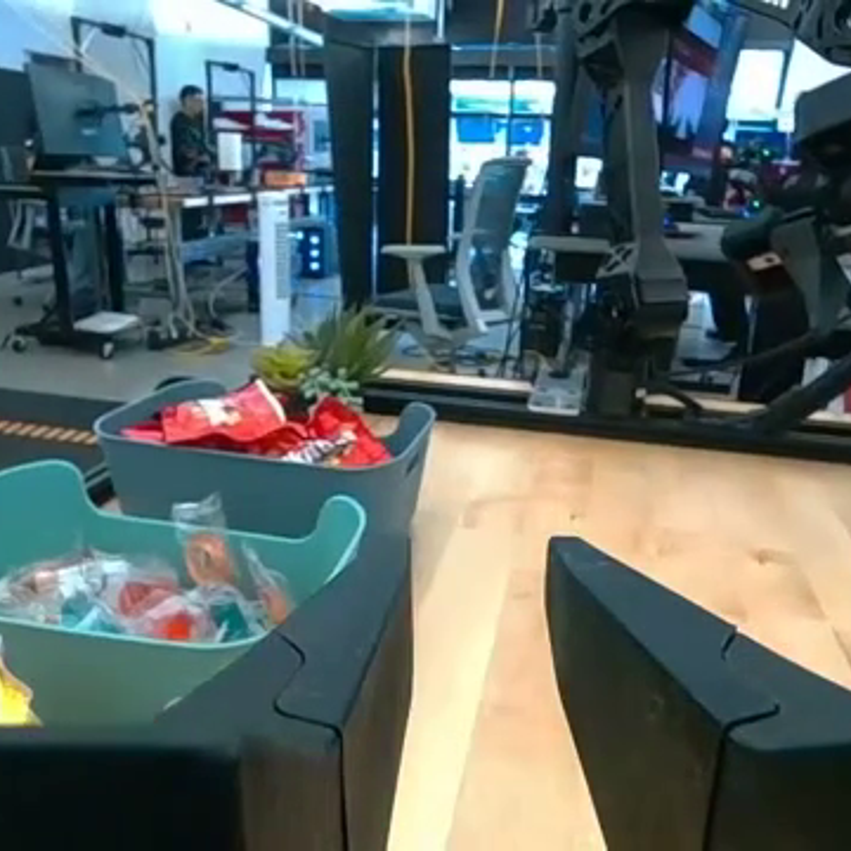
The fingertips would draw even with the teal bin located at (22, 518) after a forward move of 27 cm.
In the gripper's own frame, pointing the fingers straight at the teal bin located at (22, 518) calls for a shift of 22 cm to the left and 13 cm down.
